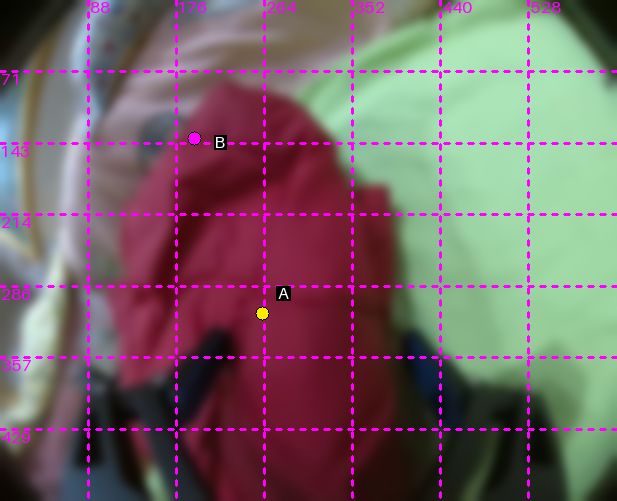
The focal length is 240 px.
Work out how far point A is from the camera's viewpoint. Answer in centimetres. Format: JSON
{"result_cm": 10.4}
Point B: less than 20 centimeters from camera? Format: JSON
{"result": true}
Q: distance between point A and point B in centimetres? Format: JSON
{"result_cm": 12.5}
